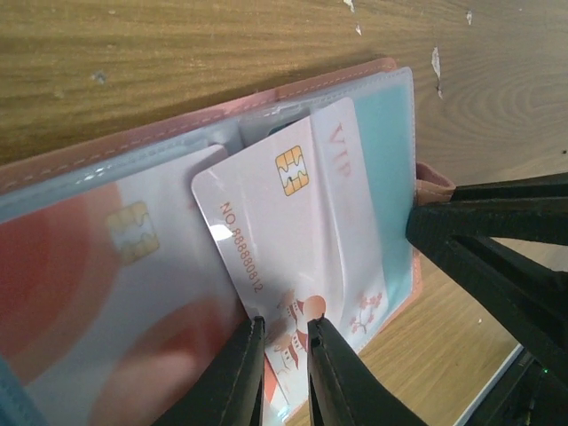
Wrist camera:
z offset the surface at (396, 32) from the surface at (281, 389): 2.3 centimetres
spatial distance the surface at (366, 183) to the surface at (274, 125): 3.9 centimetres
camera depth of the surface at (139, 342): 7.5 centimetres
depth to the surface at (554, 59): 24.4 centimetres
